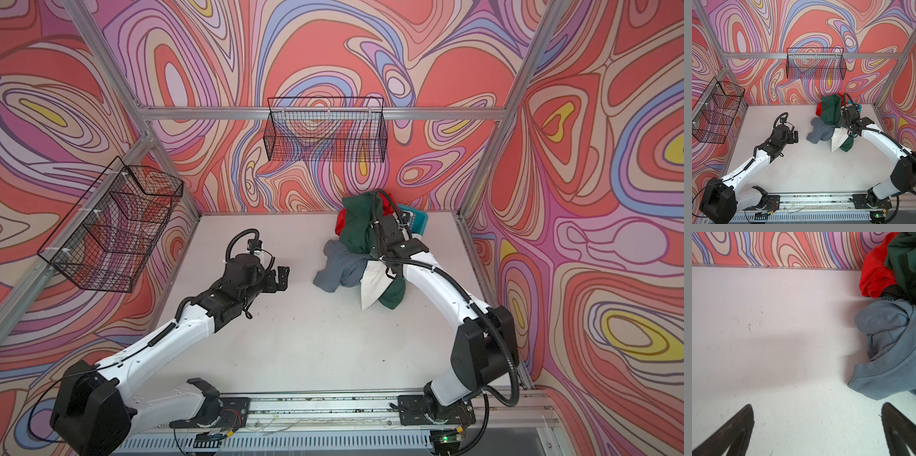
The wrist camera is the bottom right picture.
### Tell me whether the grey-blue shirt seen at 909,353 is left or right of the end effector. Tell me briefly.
The answer is right.

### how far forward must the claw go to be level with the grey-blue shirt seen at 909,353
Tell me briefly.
Looks like 11.4 centimetres.

